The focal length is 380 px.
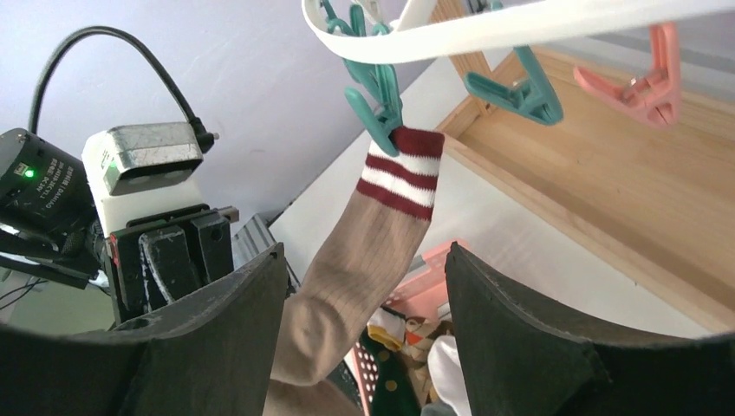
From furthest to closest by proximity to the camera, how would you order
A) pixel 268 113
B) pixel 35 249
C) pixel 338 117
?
1. pixel 338 117
2. pixel 268 113
3. pixel 35 249

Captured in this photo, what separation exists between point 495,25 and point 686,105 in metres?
0.513

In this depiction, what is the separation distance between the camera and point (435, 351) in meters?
0.472

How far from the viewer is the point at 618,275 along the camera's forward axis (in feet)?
1.558

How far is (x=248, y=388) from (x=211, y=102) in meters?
0.720

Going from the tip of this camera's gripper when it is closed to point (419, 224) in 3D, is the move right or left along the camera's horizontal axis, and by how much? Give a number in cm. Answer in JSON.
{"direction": "right", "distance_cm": 3.2}

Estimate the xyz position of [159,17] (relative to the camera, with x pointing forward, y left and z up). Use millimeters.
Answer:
(600, 343, 309)

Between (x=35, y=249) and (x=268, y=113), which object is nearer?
(x=35, y=249)

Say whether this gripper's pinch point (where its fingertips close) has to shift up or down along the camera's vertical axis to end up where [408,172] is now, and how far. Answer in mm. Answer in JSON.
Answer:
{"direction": "up", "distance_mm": 38}

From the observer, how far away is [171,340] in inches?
2.40

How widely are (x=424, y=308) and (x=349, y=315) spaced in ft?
1.238

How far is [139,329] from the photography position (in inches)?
2.86

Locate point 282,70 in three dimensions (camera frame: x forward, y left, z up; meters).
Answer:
(0.751, 0.179, 0.277)

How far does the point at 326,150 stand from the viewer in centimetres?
91.2

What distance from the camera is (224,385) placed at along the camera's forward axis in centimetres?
8.3

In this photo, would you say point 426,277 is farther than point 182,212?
Yes

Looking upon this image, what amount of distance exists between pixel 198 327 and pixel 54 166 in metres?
0.236

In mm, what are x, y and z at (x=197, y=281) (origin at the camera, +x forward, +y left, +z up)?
(223, 104, -44)

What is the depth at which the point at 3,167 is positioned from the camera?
214mm

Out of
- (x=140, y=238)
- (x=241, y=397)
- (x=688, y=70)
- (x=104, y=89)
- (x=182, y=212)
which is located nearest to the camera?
(x=241, y=397)

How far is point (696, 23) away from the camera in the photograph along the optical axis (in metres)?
0.552

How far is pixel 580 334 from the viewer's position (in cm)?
6.5

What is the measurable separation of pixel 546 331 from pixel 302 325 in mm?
180

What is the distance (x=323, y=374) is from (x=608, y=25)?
0.214 meters

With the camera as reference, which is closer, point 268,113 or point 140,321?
point 140,321

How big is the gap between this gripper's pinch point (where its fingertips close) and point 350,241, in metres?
0.092

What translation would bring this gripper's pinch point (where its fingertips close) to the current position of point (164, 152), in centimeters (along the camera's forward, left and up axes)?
(4.1, 10.4, 4.5)
